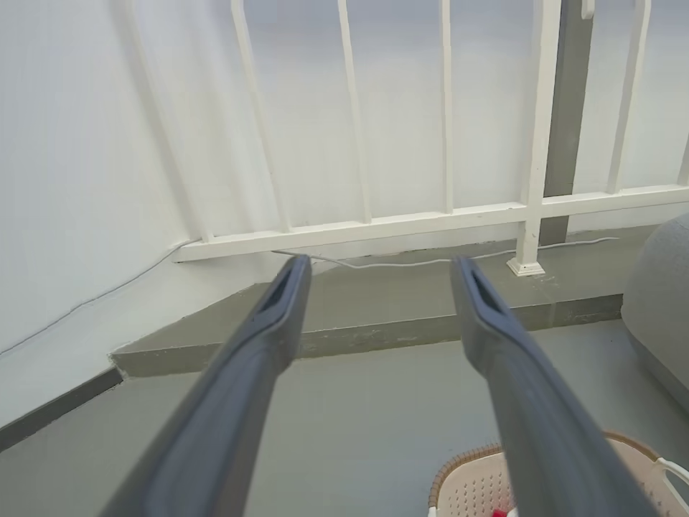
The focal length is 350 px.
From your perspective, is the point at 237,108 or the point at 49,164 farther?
the point at 237,108

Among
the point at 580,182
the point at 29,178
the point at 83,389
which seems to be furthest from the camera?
the point at 580,182

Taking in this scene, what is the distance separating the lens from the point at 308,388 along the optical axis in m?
0.76

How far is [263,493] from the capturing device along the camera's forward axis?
58.6 cm

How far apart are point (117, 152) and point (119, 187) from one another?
0.225 ft

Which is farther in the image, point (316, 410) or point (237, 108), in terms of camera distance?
point (237, 108)

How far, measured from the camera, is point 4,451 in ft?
2.37

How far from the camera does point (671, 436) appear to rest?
0.53 m

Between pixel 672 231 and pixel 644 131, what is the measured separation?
646 millimetres

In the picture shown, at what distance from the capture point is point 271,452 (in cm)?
64.4

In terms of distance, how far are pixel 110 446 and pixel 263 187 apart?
2.172 feet

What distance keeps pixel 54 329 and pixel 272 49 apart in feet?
2.60

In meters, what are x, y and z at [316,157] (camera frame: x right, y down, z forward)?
(-0.079, -0.289, 0.997)

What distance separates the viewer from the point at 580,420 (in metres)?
0.06

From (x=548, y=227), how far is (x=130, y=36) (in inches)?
43.97

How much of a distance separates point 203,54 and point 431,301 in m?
0.76

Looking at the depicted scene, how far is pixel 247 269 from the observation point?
99.7cm

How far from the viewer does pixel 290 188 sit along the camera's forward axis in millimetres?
1034

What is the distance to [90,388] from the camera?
2.669 feet

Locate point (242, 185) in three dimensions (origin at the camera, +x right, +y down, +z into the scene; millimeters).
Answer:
(-263, -191, 921)

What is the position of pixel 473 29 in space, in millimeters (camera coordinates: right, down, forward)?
(323, -579, 834)

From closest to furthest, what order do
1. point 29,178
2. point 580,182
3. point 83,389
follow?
1. point 29,178
2. point 83,389
3. point 580,182

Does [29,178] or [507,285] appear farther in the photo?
[507,285]
